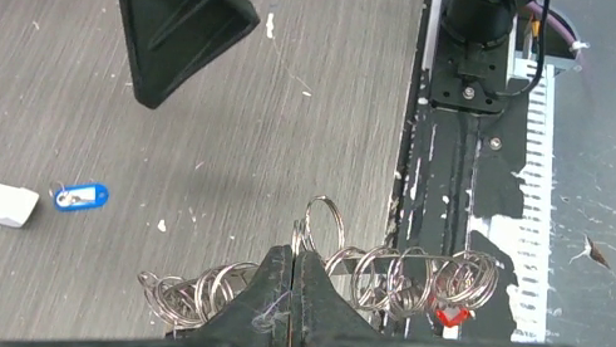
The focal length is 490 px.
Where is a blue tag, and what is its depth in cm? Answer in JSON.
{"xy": [85, 196], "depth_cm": 43.7}
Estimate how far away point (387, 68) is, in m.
0.485
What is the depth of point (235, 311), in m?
0.095
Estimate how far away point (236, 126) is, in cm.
46.3
